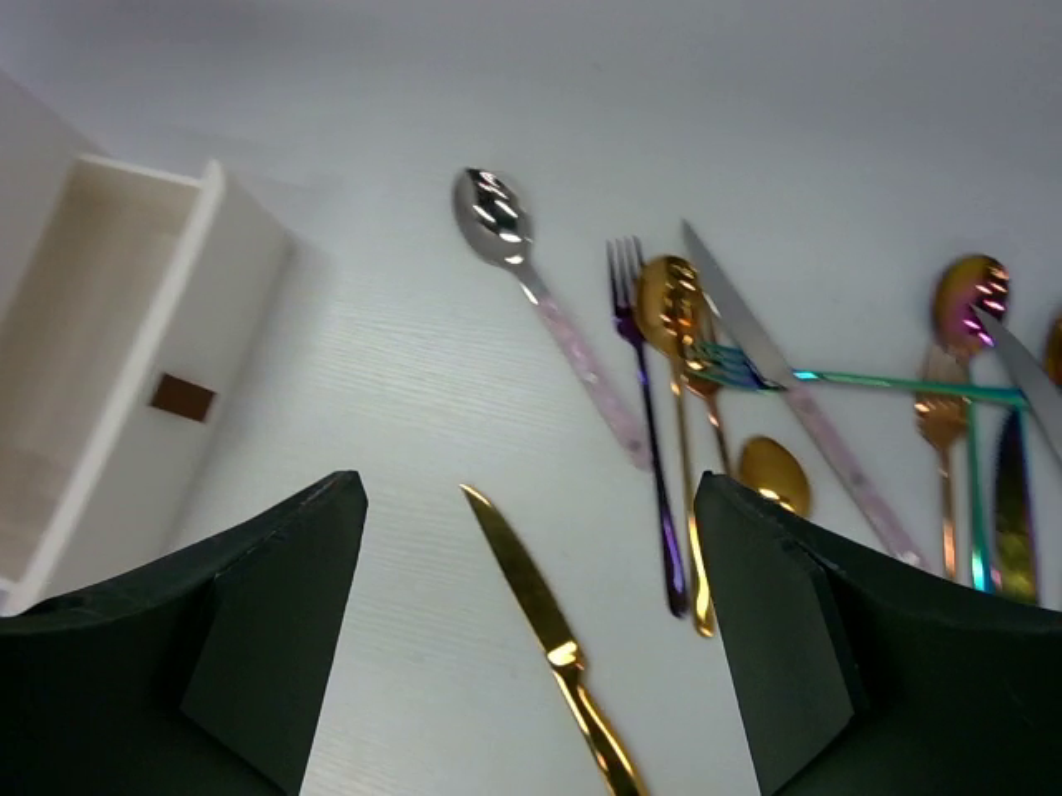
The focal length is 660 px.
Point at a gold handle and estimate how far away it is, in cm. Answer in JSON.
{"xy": [618, 770], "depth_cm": 33.0}
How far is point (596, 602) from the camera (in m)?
0.35
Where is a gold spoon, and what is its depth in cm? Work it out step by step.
Position in the image: (769, 468)
Opposite edges: (742, 453), (810, 491)
Apparent size = sqrt((810 - 742)^2 + (491 - 453)^2) = 78 px
Real size ≈ 4.0 cm
Distance = focal length * real size / apparent size = 660 * 4.0 / 78 = 33.8 cm
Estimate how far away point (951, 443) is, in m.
0.34
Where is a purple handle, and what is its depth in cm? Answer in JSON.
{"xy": [823, 431], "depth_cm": 35.5}
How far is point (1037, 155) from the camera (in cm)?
37.7
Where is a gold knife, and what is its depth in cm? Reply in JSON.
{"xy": [566, 659], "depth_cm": 34.7}
